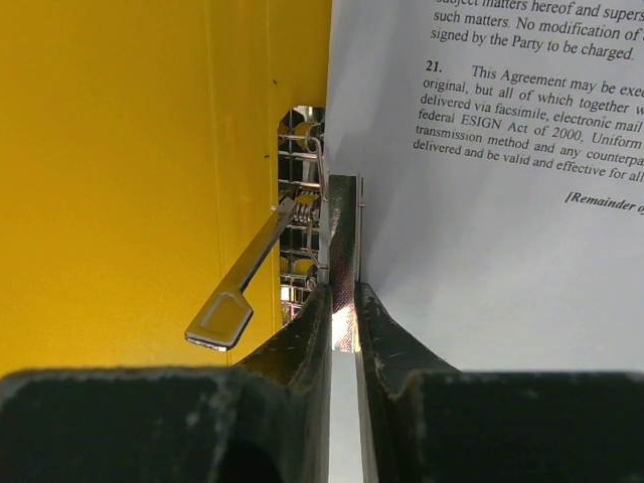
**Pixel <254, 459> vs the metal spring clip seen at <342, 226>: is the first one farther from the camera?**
nope

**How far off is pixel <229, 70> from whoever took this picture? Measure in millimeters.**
133 mm from the camera.

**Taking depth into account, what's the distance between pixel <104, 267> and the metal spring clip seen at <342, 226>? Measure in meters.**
Somewhere around 0.098 m.

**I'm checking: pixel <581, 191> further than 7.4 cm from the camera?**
yep

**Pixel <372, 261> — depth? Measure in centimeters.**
14.5 cm.

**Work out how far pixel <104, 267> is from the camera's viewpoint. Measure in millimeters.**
Estimated at 172 mm.

